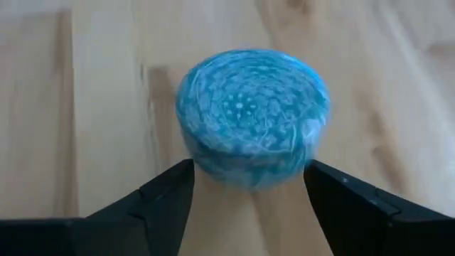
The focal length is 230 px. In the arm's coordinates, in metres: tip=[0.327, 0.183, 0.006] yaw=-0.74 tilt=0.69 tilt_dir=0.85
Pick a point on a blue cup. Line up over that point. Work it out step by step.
Blue cup: at (252, 117)
Where the gripper would land: (254, 168)
Offset right in the image ≈ -0.002 m
Offset up in the image ≈ 0.014 m
Image right, in the arm's axes = (cos(yaw), sin(yaw)) = (cos(-0.74), sin(-0.74)) = (0.738, -0.674)
Image up, in the arm's axes = (-sin(yaw), cos(yaw)) = (0.674, 0.738)
Move = offset right × image right + offset up × image up = -0.002 × (0.738, -0.674) + 0.014 × (0.674, 0.738) = (0.008, 0.012) m
Goal = tip + move = (0.327, 0.183) + (0.008, 0.012) = (0.335, 0.195) m
Length of the move = √(0.008² + 0.012²) = 0.014 m
Already lined up (within 0.02 m)? 0.014 < 0.02, so yes
